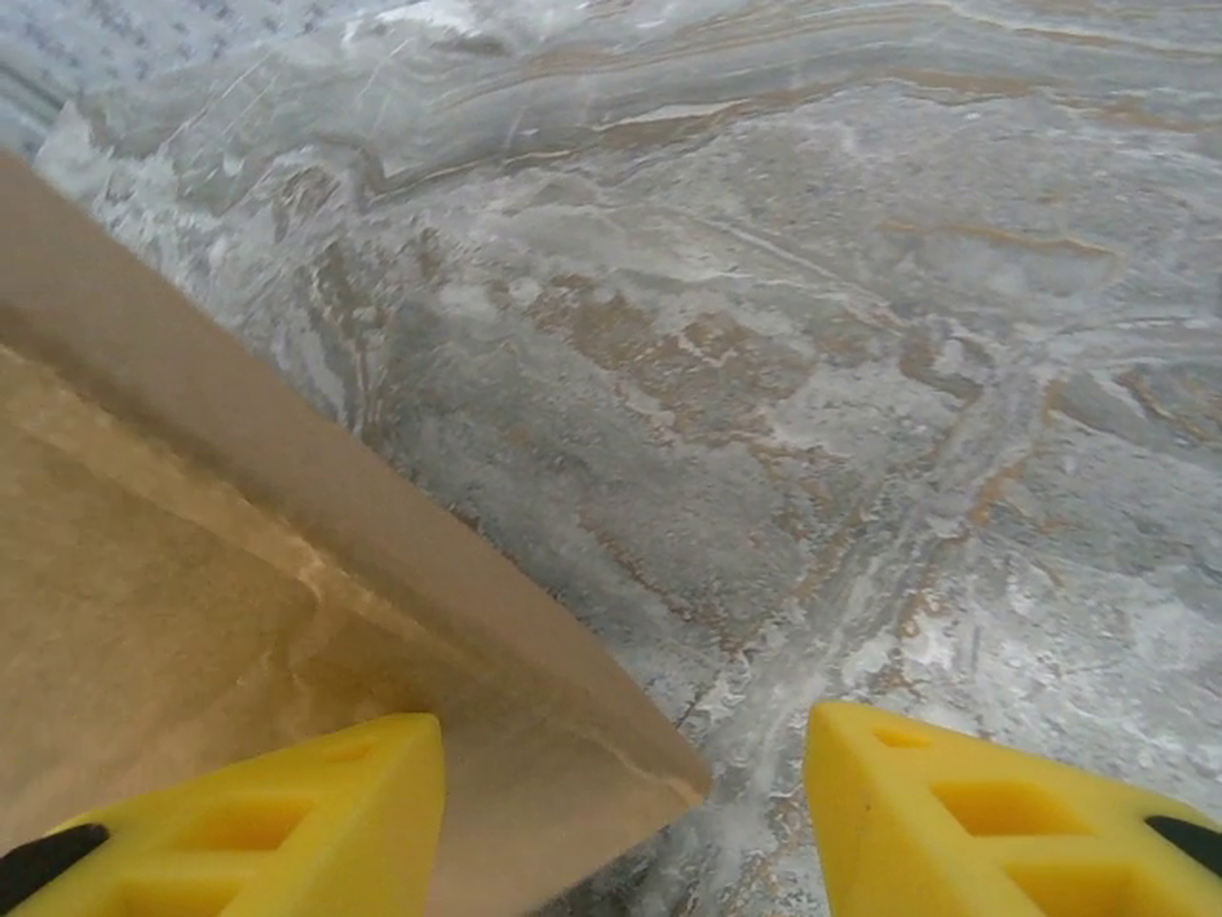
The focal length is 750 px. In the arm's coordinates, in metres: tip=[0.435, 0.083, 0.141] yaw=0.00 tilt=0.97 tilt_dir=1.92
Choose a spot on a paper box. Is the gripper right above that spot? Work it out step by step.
Paper box: pixel (191, 631)
Spot straight below the gripper: (835, 776)
Offset right in the picture ≈ -0.036 m
Offset up in the picture ≈ 0.011 m
Picture right, in the arm's axes = (cos(yaw), sin(yaw)) = (cos(0.00), sin(0.00)) = (1.000, 0.000)
Picture up, in the arm's axes = (-sin(yaw), cos(yaw)) = (0.000, 1.000)
Move = offset right × picture right + offset up × picture up = -0.036 × (1.000, 0.000) + 0.011 × (0.000, 1.000) = (-0.036, 0.011) m
Target = tip + move = (0.435, 0.083) + (-0.036, 0.011) = (0.399, 0.094) m
Length of the move = √((-0.036)² + 0.011²) = 0.038 m
Lined up (within 0.02 m)? 0.038 ≥ 0.02, so no
